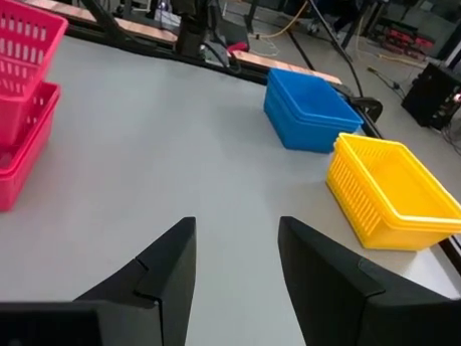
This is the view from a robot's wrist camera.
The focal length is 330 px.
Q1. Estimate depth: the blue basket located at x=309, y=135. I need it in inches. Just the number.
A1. 19.3

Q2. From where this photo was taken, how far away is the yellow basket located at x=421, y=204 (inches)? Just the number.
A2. 16.4

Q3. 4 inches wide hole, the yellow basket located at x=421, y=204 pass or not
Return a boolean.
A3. false

